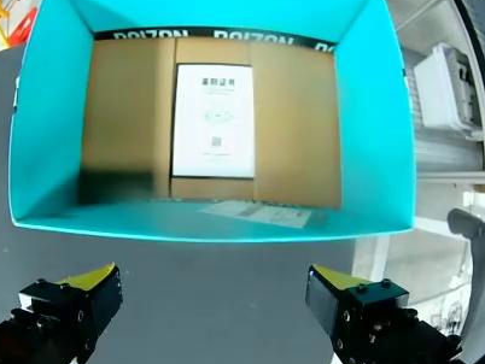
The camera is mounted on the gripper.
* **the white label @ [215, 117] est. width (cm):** 11
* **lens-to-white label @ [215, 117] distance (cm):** 35
